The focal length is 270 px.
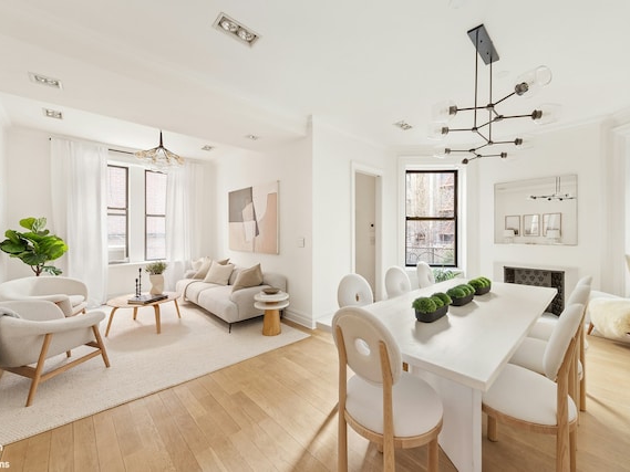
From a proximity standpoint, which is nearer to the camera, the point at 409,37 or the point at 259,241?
the point at 409,37

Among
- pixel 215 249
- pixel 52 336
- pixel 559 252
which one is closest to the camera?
pixel 52 336

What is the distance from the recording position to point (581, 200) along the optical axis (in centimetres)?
340

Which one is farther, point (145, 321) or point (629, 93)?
point (145, 321)

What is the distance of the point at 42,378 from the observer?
220 cm

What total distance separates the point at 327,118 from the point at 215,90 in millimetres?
1432

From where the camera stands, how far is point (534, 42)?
199cm

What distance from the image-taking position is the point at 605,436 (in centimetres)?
159

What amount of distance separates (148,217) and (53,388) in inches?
151

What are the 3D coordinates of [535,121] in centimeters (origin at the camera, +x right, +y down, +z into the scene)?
(149, -78, 176)

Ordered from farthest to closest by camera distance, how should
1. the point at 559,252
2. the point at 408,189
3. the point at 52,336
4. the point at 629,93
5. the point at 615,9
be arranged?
the point at 408,189 → the point at 559,252 → the point at 629,93 → the point at 52,336 → the point at 615,9

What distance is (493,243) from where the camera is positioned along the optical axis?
4.18m

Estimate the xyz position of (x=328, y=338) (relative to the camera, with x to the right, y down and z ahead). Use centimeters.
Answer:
(17, 123, 324)

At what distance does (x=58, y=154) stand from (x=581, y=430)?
6804mm

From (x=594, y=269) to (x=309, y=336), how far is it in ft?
12.3

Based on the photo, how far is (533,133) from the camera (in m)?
3.77

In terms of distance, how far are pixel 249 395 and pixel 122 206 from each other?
4.78 meters

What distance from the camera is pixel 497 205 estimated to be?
414 cm

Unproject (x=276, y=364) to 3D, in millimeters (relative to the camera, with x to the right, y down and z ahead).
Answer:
(-364, 1250, 2676)

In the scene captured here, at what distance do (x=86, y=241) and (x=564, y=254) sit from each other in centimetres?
725

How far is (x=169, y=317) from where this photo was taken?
4.11m

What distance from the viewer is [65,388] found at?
2323 millimetres
